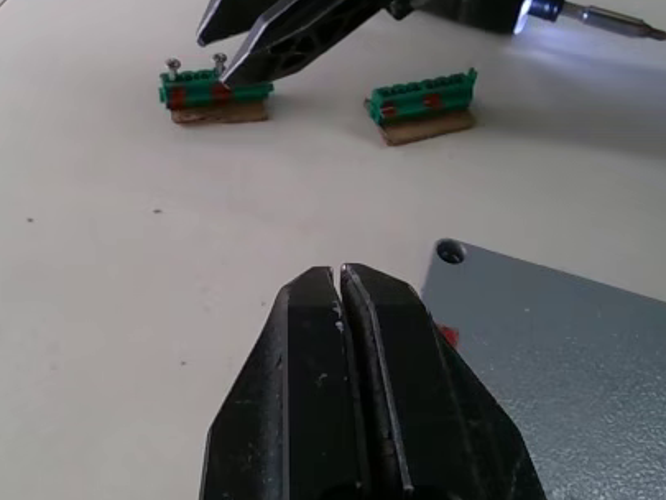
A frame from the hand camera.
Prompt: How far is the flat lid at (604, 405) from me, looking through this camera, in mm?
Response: The depth is 151 mm.

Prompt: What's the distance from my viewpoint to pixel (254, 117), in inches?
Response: Pixel (254, 117) sits about 11.0 in away.

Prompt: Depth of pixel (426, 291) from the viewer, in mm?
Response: That's 164 mm.

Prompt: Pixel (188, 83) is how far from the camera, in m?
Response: Roughly 0.265 m.

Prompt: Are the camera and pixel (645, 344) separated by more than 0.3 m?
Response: No.

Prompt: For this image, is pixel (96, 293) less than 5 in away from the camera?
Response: No.

